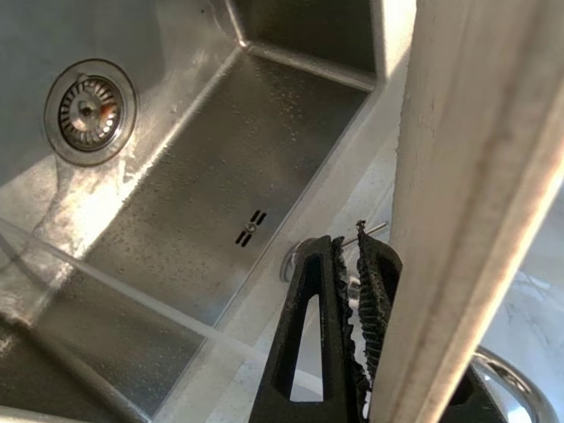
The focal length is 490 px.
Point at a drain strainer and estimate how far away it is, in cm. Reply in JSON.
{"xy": [89, 111], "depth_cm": 52.4}
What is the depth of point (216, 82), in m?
0.653
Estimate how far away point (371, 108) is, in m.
0.614
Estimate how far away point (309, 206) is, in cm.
57.2
